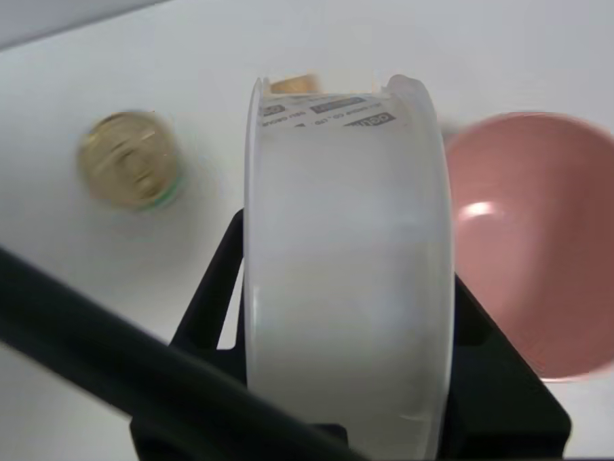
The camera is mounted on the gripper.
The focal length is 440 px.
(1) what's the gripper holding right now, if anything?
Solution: a white plastic spool-like item
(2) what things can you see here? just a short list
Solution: white plastic spool-like item, gold can, pink bowl, black gripper
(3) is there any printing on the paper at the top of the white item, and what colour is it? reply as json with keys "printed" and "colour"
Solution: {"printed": true, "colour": "dark grey"}
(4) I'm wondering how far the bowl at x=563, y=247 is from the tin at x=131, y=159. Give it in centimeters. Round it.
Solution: 30cm
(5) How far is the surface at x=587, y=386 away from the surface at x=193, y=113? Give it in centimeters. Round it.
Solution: 34cm
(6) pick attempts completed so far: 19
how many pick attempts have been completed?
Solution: 19 pick attempts
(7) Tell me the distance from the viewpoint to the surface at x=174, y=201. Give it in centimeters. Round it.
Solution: 32cm
